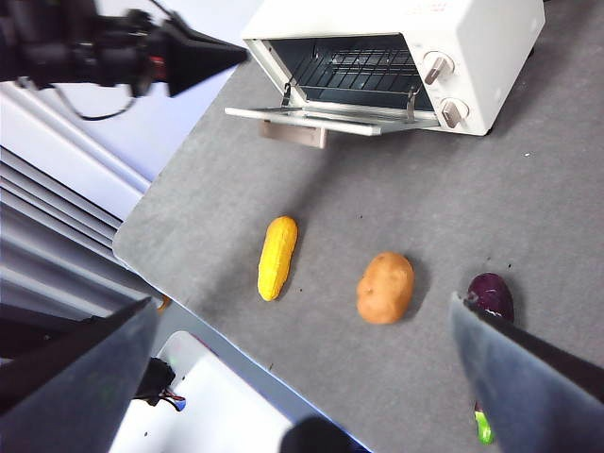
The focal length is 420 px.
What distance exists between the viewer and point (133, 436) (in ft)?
0.17

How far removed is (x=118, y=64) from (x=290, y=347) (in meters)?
0.39

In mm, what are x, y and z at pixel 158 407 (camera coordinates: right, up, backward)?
(-19, -23, -54)

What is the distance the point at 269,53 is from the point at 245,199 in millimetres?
254

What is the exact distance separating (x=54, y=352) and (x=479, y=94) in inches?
20.95

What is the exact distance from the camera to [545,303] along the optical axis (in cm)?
45.2

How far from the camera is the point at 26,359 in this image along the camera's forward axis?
0.244 feet

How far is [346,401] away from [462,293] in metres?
0.45

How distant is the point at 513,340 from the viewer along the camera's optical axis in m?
0.08

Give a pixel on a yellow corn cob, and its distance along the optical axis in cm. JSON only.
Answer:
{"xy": [276, 257], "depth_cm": 62.7}

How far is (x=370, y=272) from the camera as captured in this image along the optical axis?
0.52m

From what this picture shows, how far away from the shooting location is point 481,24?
468 millimetres

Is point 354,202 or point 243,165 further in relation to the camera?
point 243,165

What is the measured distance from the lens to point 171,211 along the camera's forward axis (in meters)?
0.87

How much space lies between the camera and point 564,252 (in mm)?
466

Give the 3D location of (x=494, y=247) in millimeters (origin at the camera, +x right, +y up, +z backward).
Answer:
(220, -27, -507)

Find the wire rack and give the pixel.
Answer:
[354, 69]

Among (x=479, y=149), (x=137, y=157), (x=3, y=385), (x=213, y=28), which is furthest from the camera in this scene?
(x=137, y=157)

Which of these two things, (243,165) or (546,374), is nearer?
(546,374)
